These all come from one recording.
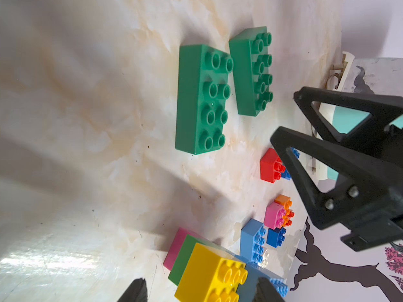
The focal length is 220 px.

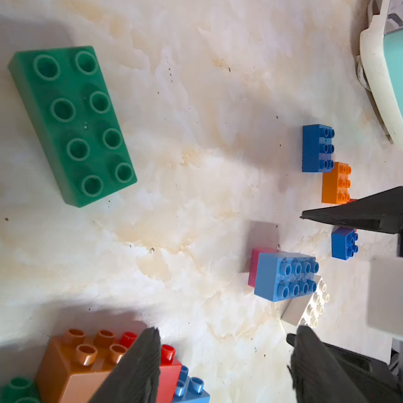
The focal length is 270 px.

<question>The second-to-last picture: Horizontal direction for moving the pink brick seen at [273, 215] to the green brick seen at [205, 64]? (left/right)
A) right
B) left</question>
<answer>B)</answer>
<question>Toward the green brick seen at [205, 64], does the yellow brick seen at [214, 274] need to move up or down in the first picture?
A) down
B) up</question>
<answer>B)</answer>
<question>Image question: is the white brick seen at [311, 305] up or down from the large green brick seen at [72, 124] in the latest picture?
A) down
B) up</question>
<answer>A)</answer>
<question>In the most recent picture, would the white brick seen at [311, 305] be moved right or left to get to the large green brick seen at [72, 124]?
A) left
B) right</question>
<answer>A)</answer>
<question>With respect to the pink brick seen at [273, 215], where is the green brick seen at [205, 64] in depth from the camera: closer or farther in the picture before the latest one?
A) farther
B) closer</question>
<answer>B)</answer>
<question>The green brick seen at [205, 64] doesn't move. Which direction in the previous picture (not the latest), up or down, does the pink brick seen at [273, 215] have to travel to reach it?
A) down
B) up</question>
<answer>B)</answer>
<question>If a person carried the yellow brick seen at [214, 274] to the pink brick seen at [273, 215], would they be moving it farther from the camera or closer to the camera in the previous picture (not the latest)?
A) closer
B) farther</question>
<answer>B)</answer>
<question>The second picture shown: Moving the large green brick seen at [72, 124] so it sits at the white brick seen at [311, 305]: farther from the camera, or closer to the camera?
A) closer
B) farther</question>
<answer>B)</answer>
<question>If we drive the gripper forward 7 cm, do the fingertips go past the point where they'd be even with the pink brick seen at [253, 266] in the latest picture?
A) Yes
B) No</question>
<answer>B)</answer>
